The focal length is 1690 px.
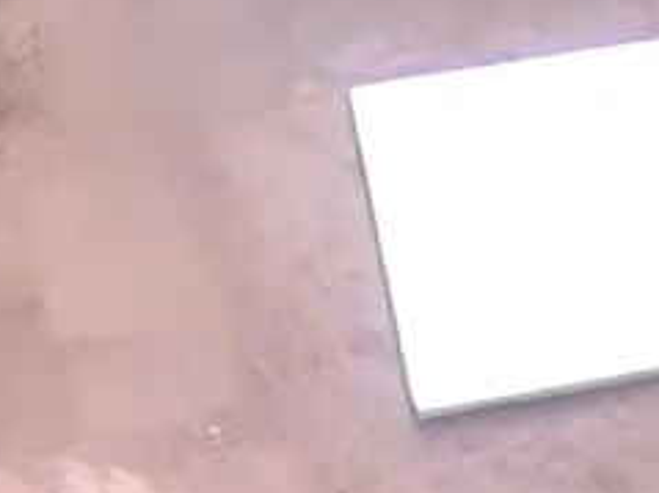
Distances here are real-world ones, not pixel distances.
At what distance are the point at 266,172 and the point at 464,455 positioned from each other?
0.276m

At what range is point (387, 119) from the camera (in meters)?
1.316

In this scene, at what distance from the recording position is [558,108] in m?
1.302

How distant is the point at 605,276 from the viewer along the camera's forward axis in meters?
1.210

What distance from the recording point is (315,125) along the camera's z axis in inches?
51.90

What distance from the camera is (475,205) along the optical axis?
4.123 ft

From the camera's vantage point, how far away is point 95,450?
1.127 m

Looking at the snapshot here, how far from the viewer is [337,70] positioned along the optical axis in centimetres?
137.0

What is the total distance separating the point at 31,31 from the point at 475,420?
0.498 m

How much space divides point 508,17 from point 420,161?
20.5cm

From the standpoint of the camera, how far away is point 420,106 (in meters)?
1.316

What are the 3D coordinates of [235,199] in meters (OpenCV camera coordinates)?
(-0.067, -0.034, 1.257)

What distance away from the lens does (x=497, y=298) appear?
1213 mm

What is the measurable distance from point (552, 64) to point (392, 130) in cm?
14.2

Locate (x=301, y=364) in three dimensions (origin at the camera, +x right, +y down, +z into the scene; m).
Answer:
(-0.018, 0.082, 1.186)

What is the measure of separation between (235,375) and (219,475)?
0.256 ft

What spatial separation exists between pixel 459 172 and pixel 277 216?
14.1 cm

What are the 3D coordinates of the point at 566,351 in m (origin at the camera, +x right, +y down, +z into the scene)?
(0.165, 0.074, 1.179)
